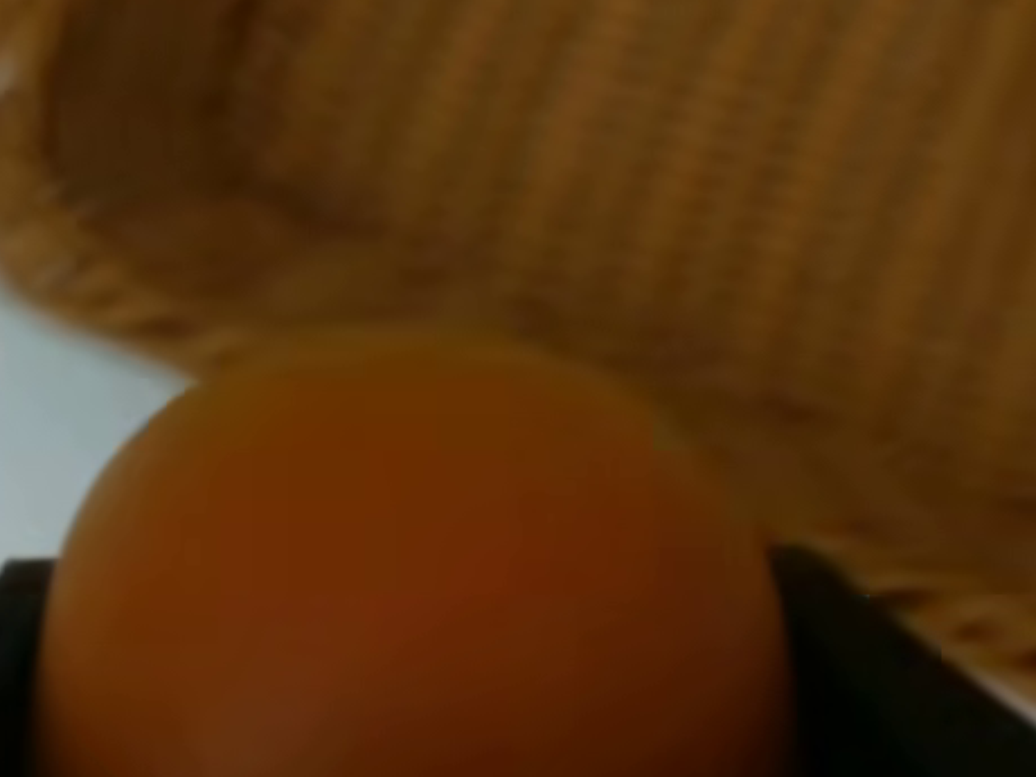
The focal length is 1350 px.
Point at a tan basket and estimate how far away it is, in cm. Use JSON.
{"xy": [642, 50], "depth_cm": 26.6}
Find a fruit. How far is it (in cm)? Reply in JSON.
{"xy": [393, 573], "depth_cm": 8.6}
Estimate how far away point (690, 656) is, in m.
0.088
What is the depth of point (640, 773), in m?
0.084
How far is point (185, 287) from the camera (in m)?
0.208
